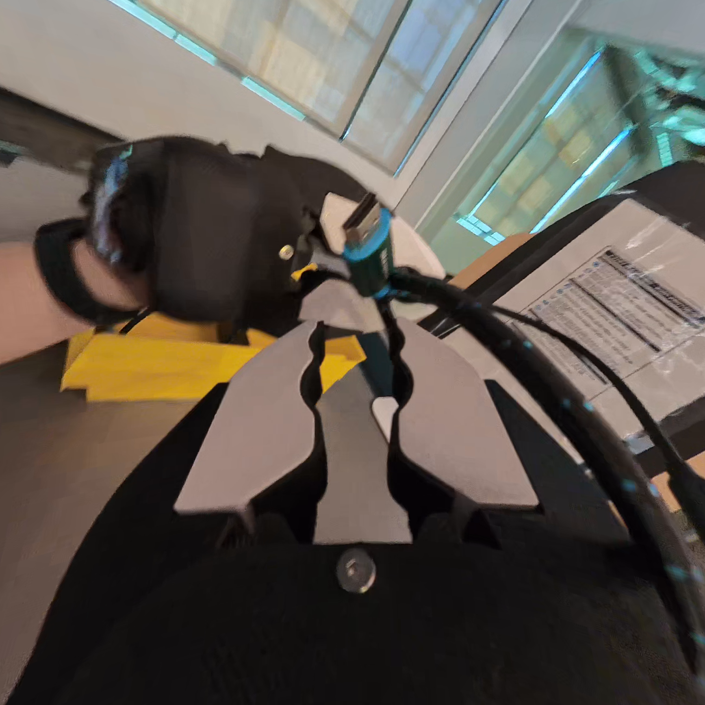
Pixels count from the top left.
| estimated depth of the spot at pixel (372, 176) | 317.2 cm |
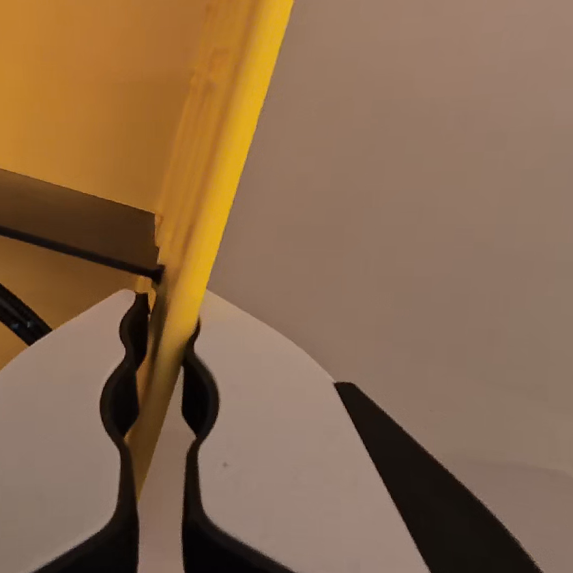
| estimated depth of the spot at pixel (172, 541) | 24.1 cm |
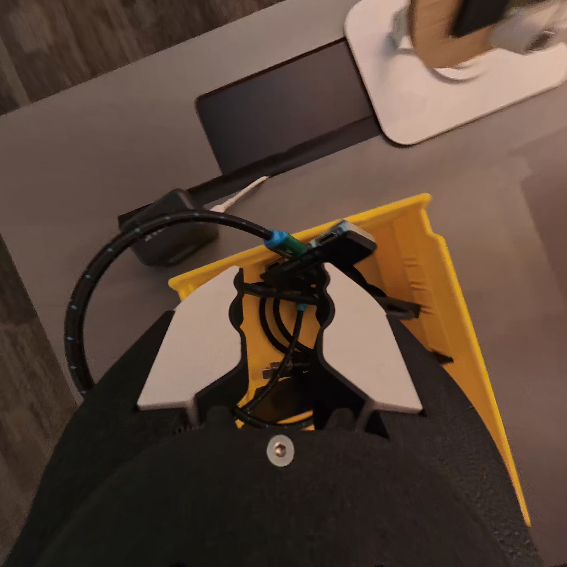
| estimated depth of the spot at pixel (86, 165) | 27.8 cm |
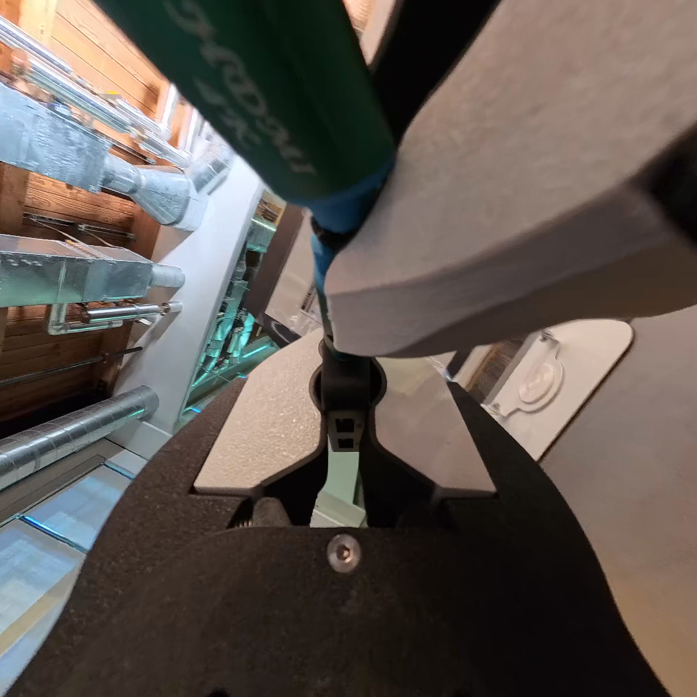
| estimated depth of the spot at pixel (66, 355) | 284.8 cm |
